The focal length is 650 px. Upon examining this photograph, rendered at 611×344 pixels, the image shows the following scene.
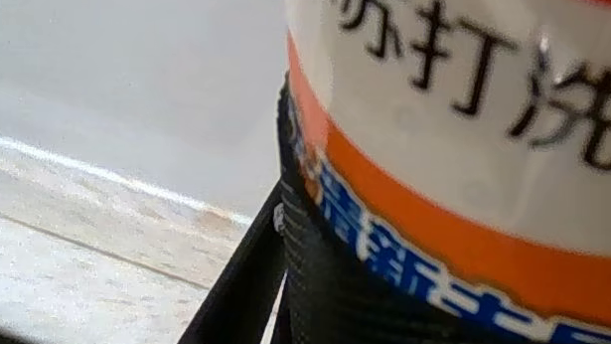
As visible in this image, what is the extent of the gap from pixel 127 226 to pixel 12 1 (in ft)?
0.33

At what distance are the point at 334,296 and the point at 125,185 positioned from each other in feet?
0.77

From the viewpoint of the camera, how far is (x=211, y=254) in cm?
28.5

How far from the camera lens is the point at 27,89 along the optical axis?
290mm

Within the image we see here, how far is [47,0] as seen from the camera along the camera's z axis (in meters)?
0.25

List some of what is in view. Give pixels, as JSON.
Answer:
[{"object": "orange-and-white detergent bottle", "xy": [608, 84]}]

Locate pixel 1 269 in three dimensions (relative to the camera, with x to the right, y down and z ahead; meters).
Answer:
(-0.139, 0.046, 0.320)

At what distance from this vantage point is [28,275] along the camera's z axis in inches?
12.52

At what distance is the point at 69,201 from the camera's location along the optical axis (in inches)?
11.93

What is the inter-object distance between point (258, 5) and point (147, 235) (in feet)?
0.42

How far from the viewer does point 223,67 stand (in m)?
0.24

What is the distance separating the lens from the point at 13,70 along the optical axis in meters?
0.28

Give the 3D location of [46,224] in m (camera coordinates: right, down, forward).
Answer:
(-0.122, 0.026, 0.327)

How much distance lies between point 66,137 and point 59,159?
0.040 feet

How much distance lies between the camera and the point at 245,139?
256 mm
